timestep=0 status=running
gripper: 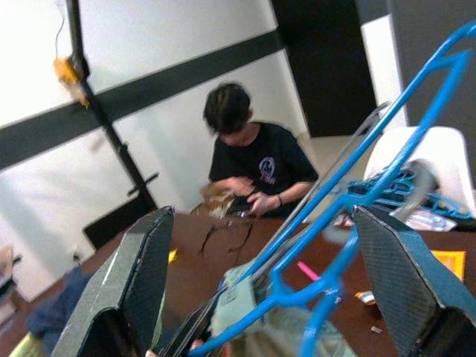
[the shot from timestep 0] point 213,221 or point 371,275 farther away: Point 213,221
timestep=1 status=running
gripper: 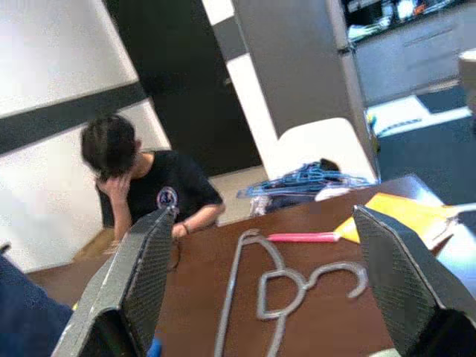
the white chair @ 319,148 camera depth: 95.7cm
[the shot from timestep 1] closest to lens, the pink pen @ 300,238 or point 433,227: Point 433,227
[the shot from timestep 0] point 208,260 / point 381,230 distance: 79.7cm
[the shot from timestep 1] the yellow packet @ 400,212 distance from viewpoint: 48.2cm
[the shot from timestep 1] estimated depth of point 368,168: 88.1cm
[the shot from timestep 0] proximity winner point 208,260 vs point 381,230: Point 381,230
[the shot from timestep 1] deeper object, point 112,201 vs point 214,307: Point 112,201
